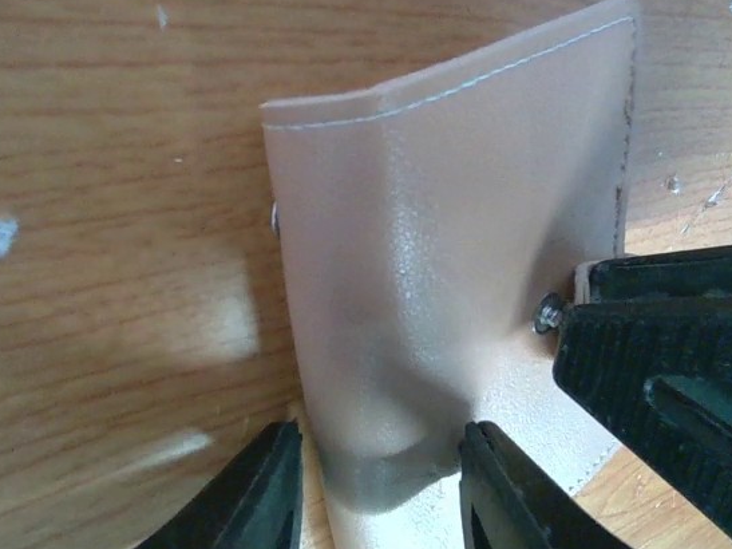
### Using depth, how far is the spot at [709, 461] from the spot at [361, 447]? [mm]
about 51 millimetres

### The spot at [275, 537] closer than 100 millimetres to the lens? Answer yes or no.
yes

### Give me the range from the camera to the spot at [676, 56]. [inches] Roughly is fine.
about 5 inches

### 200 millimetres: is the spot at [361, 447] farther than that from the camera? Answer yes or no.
no

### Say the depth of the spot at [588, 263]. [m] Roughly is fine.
about 0.10 metres

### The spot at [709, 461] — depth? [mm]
about 75 millimetres

